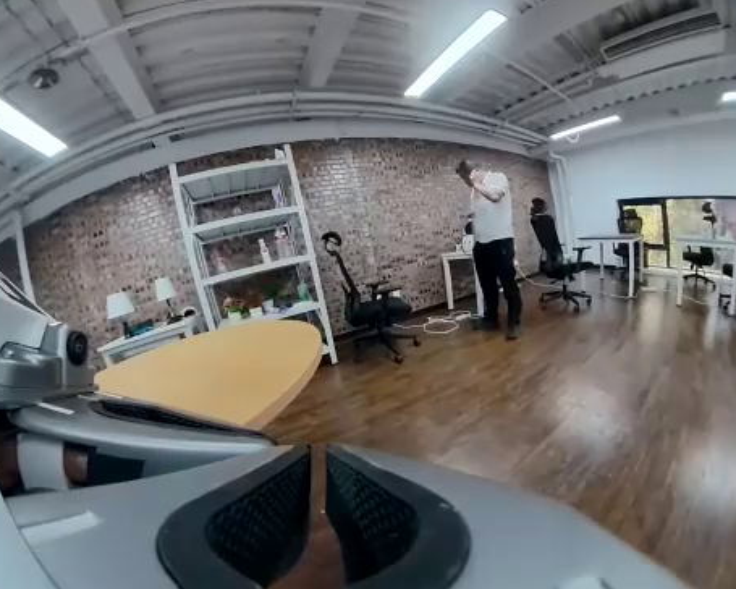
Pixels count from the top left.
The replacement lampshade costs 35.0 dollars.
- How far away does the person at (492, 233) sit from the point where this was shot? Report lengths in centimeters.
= 204
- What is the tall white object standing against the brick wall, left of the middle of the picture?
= It is a white shelving unit with items on its shelves.
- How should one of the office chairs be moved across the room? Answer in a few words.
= Roll it gently on its wheels.
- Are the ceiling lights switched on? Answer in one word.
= Yes
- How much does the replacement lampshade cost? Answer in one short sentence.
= The replacement lampshade costs 35.0 dollars.
